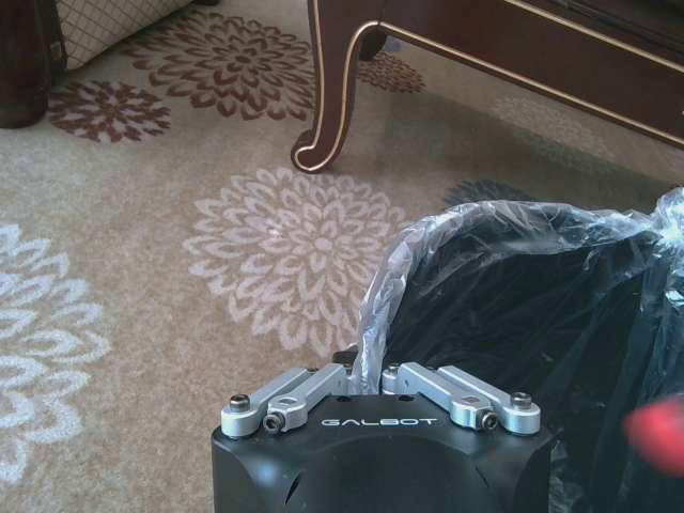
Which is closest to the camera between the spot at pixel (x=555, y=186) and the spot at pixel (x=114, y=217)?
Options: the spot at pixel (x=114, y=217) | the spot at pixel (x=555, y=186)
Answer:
the spot at pixel (x=114, y=217)
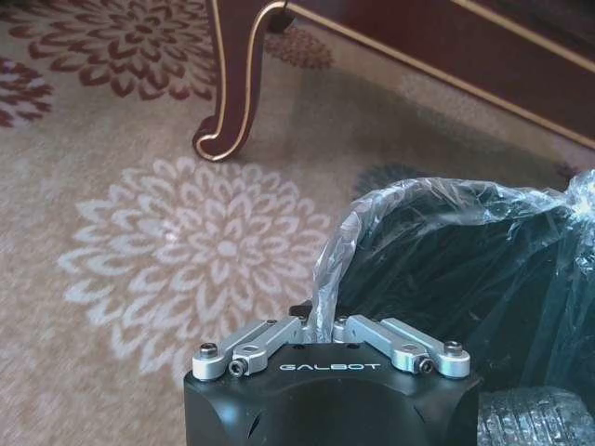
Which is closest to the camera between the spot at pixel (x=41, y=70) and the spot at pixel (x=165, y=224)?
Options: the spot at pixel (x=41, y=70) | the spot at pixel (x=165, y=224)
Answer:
the spot at pixel (x=165, y=224)
